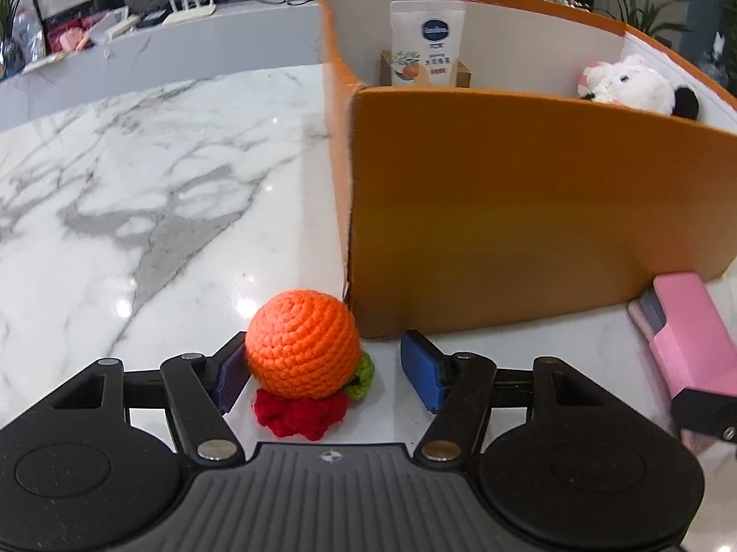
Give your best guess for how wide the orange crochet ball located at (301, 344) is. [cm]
3.9 cm
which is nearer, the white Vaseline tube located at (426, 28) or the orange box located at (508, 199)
The orange box
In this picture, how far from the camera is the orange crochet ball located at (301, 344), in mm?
119 mm
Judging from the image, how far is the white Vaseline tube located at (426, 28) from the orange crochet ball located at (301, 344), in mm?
182 mm
